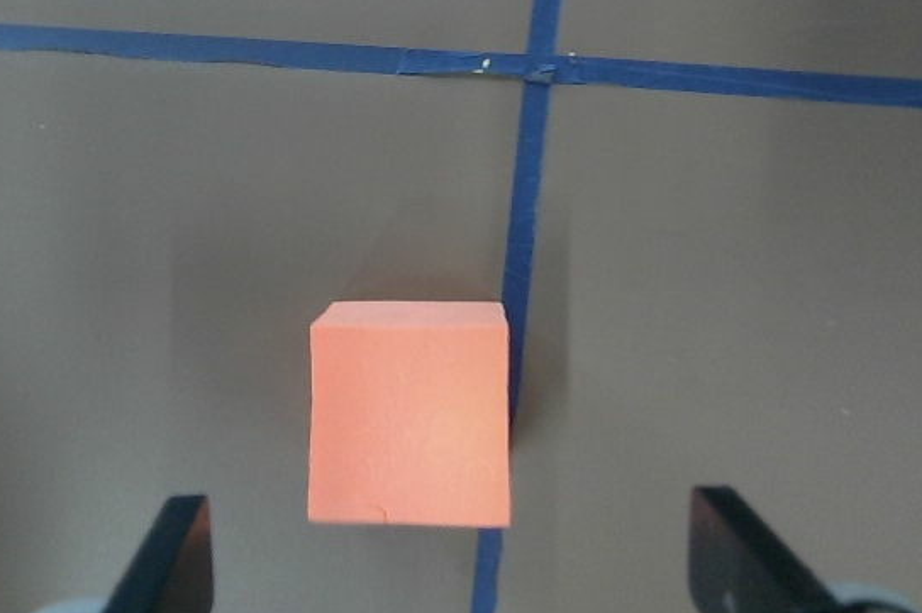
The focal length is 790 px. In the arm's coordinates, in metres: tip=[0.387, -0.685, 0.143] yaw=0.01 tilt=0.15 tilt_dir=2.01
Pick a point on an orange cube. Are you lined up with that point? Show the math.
Orange cube: pixel (407, 375)
Spot straight below the gripper: (445, 431)
Error right in the image: about -0.011 m
Error up in the image: about 0.017 m
Image right, in the arm's axes = (cos(yaw), sin(yaw)) = (cos(0.01), sin(0.01)) = (1.000, 0.010)
Image up, in the arm's axes = (-sin(yaw), cos(yaw)) = (-0.010, 1.000)
Move = error right * image right + error up * image up = -0.011 * (1.000, 0.010) + 0.017 * (-0.010, 1.000) = (-0.011, 0.017) m
New position = tip + move = (0.387, -0.685) + (-0.011, 0.017) = (0.376, -0.668) m
Length of the move = sqrt((-0.011)^2 + 0.017^2) = 0.02025 m
Lined up (within 0.02 m)? 0.02025 >= 0.02, so no
